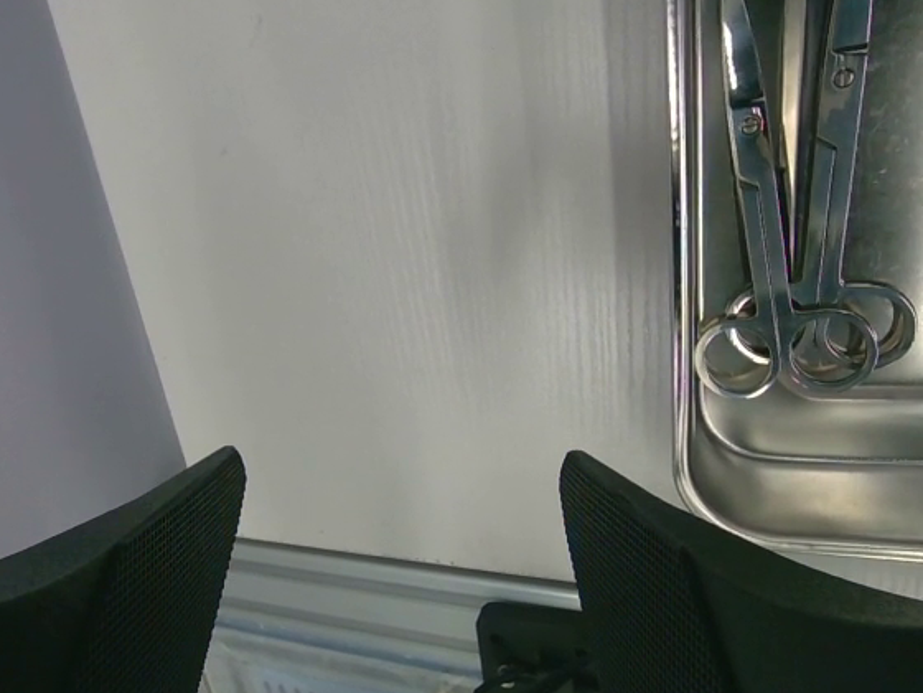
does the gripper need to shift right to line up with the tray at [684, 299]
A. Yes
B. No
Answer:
A
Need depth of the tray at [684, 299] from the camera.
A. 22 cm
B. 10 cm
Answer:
A
